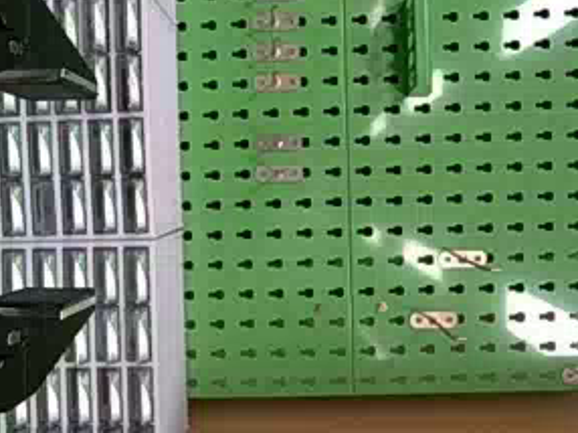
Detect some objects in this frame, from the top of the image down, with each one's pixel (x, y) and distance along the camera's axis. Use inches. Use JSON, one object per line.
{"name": "small metal bracket", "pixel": [279, 21], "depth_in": 28.4}
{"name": "small metal bracket", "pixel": [275, 51], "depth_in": 28.4}
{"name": "small metal bracket", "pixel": [271, 81], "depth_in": 28.5}
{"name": "small metal bracket", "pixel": [265, 142], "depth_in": 28.6}
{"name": "small metal bracket", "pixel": [263, 172], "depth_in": 28.6}
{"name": "small metal bracket", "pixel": [449, 260], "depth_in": 28.3}
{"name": "small metal bracket", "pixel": [419, 320], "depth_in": 28.4}

